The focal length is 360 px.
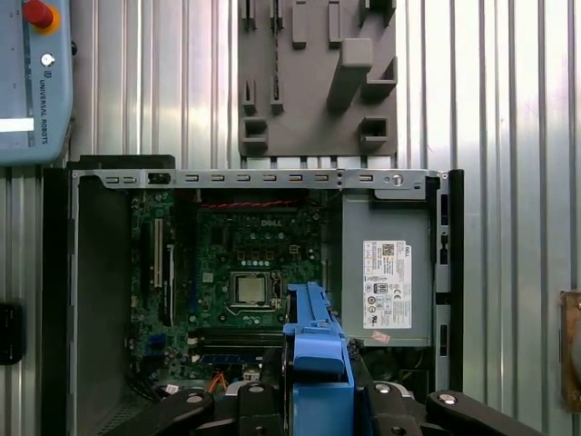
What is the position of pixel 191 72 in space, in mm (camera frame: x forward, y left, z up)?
(475, 132, 199)

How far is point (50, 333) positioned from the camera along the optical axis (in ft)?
0.997

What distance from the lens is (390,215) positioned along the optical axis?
317mm

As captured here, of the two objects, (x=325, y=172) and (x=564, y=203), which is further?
(x=564, y=203)

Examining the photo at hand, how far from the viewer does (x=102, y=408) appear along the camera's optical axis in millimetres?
385

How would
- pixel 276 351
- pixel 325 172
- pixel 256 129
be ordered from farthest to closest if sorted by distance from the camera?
pixel 256 129, pixel 325 172, pixel 276 351

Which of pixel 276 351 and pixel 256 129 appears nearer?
pixel 276 351

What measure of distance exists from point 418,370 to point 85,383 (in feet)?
1.003

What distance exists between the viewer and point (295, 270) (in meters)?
0.456

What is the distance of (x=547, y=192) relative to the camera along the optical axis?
1.550 feet

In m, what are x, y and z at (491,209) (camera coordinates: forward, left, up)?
(0.472, -0.266, 0.017)

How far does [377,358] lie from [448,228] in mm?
232

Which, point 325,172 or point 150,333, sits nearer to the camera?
point 325,172

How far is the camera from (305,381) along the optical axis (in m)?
0.122

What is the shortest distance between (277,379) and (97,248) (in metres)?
0.302

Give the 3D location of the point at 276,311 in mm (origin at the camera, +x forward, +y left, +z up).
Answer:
(454, 18, -113)

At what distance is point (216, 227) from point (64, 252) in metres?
0.183

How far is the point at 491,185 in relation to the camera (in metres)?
0.473

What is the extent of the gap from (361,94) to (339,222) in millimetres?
209

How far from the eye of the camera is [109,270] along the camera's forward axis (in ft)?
1.270

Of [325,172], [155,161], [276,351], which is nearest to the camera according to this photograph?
[276,351]

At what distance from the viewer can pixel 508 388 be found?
47.1 cm

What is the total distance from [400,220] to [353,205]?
0.143 ft
